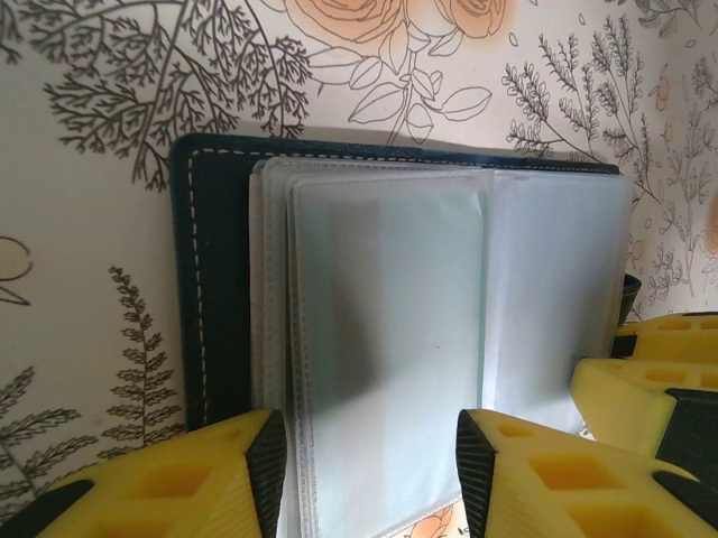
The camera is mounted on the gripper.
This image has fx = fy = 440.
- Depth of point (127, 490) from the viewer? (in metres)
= 0.063
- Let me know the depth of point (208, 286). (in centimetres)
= 8.6
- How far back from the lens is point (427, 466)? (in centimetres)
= 12.2
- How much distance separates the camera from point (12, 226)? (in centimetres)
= 6.9
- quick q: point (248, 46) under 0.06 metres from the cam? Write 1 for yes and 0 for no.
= 0
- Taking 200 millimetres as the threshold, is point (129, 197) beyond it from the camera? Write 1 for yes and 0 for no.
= 0
